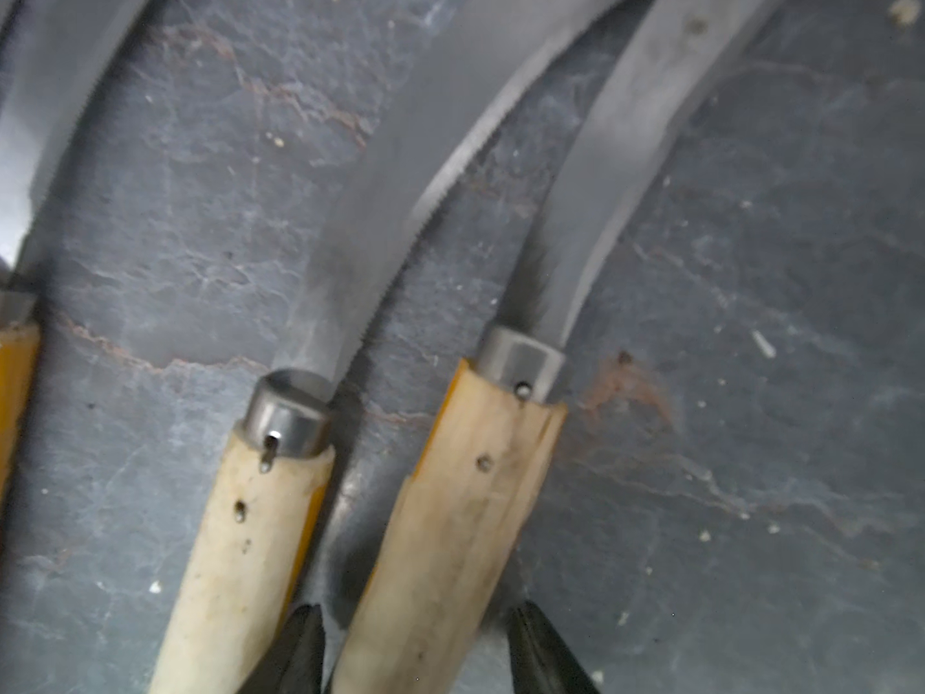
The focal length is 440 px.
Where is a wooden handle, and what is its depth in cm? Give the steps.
Pixel: (466, 503)
Endpoints: (378, 557), (486, 605)
Apparent span = sqrt((486 - 378)^2 + (605 - 557)^2) = 118 px
True span: about 2.1 cm
Depth = focal length * true span / apparent span = 440 * 2.1 / 118 = 7.8 cm
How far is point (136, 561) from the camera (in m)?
0.108
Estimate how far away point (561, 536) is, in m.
0.092
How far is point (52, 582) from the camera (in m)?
0.112
